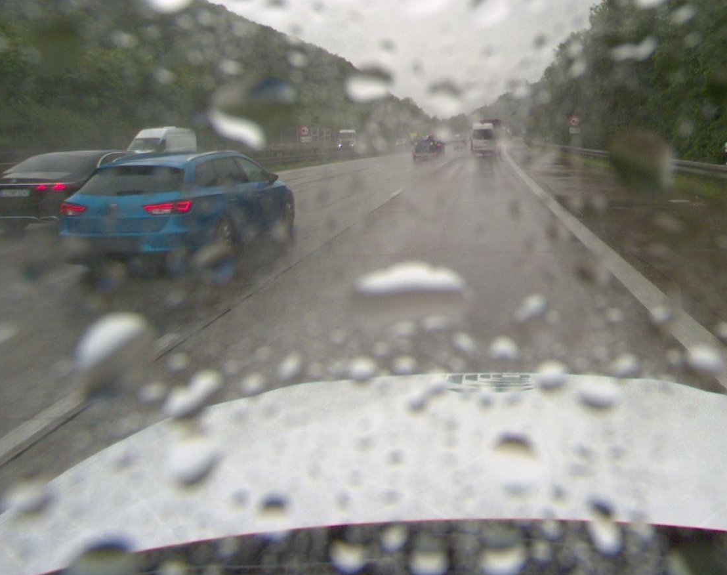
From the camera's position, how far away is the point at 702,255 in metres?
7.40

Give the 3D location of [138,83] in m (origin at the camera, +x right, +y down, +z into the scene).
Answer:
(-23.96, -21.91, 70.50)

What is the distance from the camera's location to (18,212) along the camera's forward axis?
6.38 meters

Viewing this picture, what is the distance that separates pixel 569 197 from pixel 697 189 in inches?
1144

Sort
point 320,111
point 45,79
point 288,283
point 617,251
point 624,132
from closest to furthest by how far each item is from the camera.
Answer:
point 288,283
point 617,251
point 624,132
point 320,111
point 45,79

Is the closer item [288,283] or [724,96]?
[288,283]

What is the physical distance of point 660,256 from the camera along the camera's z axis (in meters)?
7.27

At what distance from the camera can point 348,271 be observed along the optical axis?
742cm

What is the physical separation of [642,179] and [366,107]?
28.7m

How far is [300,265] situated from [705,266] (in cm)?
467

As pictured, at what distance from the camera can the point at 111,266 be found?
6481 mm

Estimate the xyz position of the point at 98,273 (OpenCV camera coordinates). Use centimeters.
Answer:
(-236, -20, 647)

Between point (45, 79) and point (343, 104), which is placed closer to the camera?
point (343, 104)

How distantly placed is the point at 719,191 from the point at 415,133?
3067 centimetres

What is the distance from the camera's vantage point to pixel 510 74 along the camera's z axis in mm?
41222

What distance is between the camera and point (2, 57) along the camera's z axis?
176 ft

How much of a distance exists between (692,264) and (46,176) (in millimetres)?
6727

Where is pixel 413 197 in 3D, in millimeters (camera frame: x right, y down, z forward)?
(1324, -2272, 16402)

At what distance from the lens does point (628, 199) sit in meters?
41.0

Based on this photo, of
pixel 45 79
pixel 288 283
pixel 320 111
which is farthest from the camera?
pixel 45 79

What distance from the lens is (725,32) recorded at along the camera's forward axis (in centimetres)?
1923

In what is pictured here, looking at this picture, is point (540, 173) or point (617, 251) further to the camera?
point (540, 173)

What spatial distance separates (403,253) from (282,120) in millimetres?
38335
